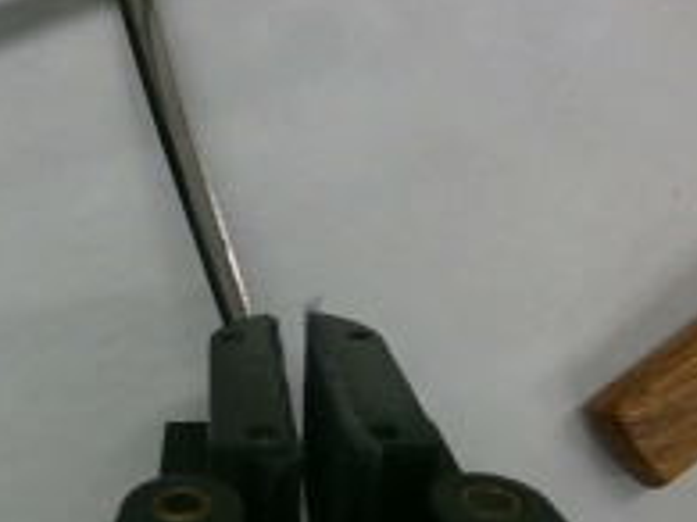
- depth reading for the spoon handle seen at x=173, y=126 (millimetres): 126
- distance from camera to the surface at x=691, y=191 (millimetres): 143
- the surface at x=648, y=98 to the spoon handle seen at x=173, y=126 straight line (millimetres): 82
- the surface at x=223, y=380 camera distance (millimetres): 84
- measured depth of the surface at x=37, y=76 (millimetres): 124
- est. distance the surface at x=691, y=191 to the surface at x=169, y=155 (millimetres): 88
